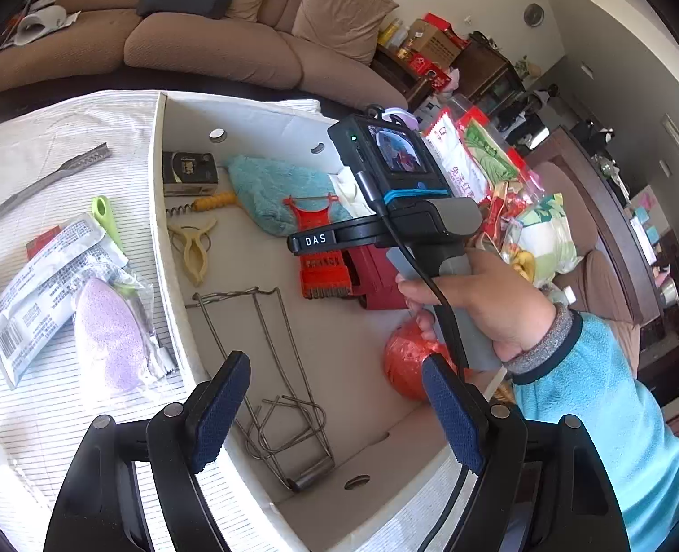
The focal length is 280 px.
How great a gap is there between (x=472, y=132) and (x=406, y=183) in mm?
484

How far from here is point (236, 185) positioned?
0.288 meters

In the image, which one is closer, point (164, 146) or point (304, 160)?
point (164, 146)

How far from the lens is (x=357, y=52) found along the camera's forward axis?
1135 millimetres

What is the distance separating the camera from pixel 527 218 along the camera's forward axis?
99.4 cm

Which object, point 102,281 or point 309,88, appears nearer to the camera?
point 102,281

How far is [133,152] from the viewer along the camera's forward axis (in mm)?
256

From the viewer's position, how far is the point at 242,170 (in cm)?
29.8

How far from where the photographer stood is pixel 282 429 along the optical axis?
0.694 ft

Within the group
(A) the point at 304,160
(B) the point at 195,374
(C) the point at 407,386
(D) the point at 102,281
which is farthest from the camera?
(A) the point at 304,160

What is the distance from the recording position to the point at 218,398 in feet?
0.258

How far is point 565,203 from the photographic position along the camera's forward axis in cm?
118.0

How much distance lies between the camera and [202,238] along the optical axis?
0.259 metres

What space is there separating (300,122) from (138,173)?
21.2cm

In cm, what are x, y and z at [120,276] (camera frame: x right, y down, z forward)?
(-17.4, 0.0, 16.9)

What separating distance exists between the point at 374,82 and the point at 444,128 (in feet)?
2.802

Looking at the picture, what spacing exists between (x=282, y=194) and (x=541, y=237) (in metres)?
1.159

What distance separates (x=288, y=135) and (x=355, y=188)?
0.472 ft

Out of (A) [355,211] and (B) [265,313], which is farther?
(A) [355,211]

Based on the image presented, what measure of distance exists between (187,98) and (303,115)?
0.489ft

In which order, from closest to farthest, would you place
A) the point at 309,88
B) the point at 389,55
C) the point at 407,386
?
the point at 407,386, the point at 309,88, the point at 389,55

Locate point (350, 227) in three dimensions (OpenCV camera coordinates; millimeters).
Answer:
(8, -33, 186)

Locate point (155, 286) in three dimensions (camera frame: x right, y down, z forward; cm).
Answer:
(-14.8, 0.8, 18.9)
